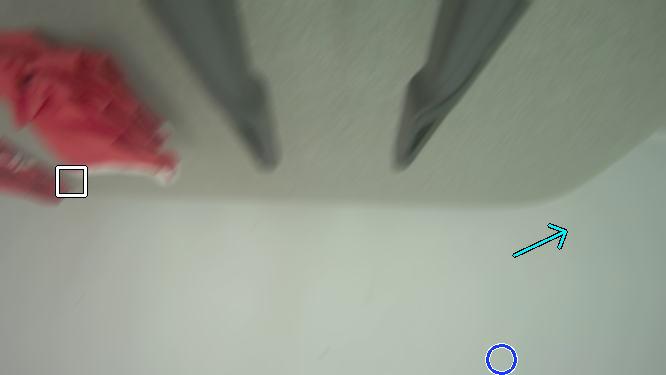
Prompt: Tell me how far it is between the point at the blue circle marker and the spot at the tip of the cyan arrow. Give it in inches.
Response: 12.0

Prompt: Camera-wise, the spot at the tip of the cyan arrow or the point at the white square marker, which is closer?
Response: point at the white square marker

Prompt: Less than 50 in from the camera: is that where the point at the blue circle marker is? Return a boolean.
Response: true

